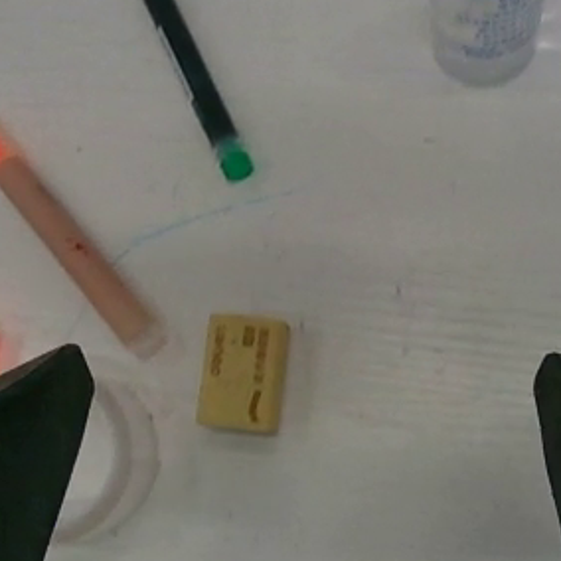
Does the tan block measure wider than 1 cm across?
Answer: Yes
For this image, determine the depth of the tan block. Report lengths in cm. Just the number.
Answer: 21.8
